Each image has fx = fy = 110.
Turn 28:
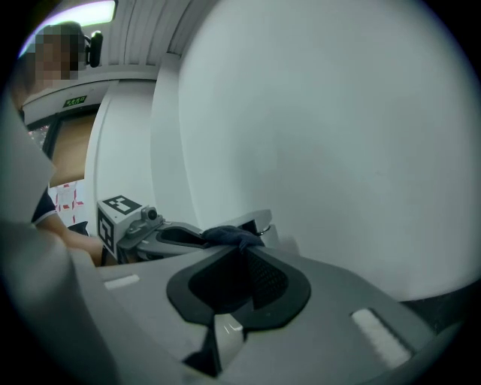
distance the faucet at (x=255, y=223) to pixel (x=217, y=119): 33.5 cm.
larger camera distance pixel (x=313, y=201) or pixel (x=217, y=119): Pixel (x=217, y=119).
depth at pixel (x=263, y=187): 22.8 cm.
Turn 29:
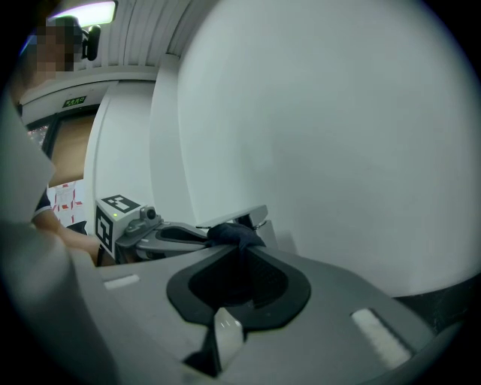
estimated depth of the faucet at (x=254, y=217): 14.5 cm.
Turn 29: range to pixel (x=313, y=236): 15.9 cm.
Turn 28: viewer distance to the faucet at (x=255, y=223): 13.8 cm.
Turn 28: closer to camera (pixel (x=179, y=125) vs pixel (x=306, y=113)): Pixel (x=306, y=113).
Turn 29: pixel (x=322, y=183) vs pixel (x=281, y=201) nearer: Pixel (x=322, y=183).
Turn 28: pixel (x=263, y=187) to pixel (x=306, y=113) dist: 15.2 cm.
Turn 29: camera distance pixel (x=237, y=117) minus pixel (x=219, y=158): -7.9 cm.
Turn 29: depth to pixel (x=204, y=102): 37.2 cm.
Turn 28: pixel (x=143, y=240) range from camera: 12.5 cm.
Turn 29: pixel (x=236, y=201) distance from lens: 30.1 cm.
